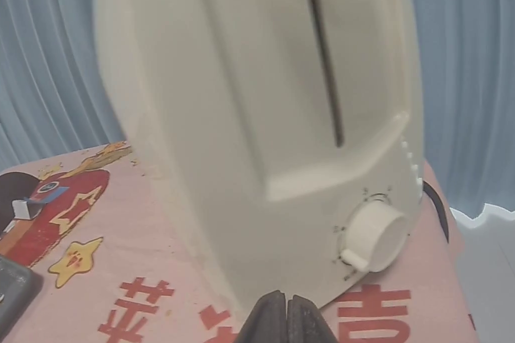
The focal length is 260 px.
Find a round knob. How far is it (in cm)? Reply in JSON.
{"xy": [370, 236], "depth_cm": 9.6}
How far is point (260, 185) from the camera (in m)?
0.078
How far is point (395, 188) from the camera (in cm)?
11.5
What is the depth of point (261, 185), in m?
0.078
